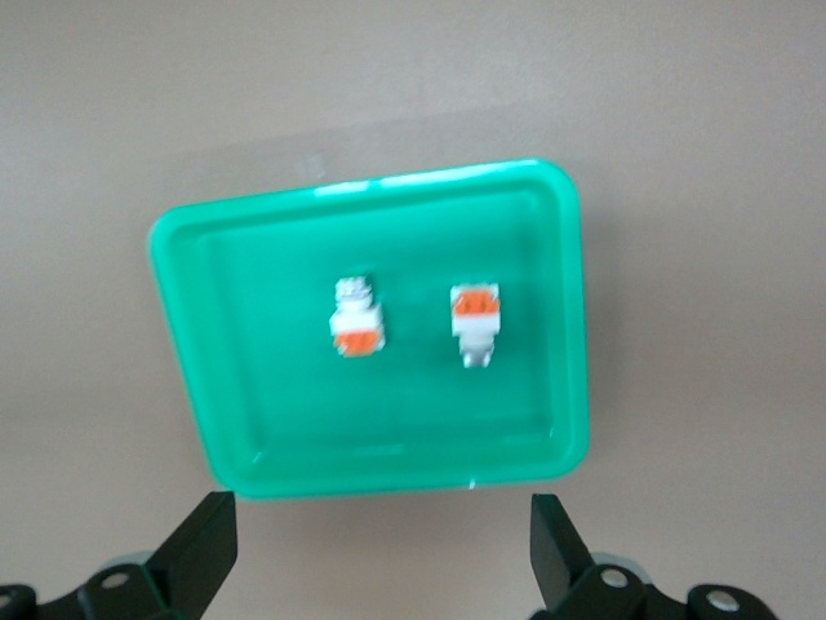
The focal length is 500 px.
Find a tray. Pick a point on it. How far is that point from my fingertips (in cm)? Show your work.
Where the fingertips would meet: pixel (385, 504), depth ~ 16.4 cm
Tray: pixel (258, 402), depth ~ 45.5 cm
Forward = object depth - fingertip depth = 45.5 - 16.4 = 29.1 cm
Right of the fingertips ~ -13.4 cm
Down from the fingertips ~ 1.7 cm
Total distance = sqrt(forward**2 + right**2 + down**2) = sqrt(29.1**2 + (-13.4)**2 + 1.7**2) = 32.1 cm
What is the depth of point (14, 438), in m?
0.485
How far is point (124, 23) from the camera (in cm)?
37.2
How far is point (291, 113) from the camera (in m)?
0.382
